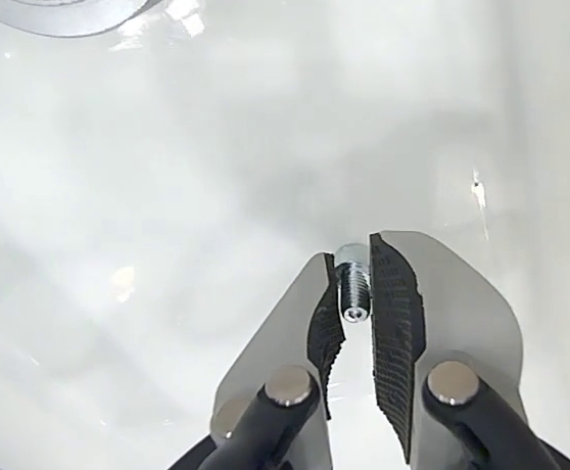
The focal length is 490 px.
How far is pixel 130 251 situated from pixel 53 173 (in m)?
0.03

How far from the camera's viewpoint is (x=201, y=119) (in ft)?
0.40

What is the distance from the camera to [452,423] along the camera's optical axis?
2.93 inches

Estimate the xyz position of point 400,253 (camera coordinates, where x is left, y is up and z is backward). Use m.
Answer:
(-0.025, -0.005, -0.109)

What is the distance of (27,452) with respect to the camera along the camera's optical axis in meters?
0.23

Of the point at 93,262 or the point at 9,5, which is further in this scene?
the point at 93,262

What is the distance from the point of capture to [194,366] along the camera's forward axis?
0.594 feet

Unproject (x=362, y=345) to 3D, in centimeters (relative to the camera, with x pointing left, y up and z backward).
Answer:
(-2.3, -3.7, -15.9)

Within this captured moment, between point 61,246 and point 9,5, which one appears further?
point 61,246

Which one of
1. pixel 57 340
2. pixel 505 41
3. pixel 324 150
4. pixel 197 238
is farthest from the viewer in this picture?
pixel 57 340

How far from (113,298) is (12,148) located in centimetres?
5.1

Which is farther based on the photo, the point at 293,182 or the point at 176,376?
the point at 176,376

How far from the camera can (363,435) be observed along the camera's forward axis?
0.20 meters

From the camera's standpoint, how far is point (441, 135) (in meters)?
0.11

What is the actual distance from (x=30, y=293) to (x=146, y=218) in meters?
0.05

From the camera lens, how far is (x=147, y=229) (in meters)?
0.14

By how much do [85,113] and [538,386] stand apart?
16.2 centimetres

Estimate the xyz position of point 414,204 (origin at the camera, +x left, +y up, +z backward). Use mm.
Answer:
(-31, 8, -125)

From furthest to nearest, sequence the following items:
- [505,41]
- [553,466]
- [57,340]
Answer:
[57,340] → [505,41] → [553,466]

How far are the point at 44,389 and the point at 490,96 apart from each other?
18.8 cm

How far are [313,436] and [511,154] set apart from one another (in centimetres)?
7.8

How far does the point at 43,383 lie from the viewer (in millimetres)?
200

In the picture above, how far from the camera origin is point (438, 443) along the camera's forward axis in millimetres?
78
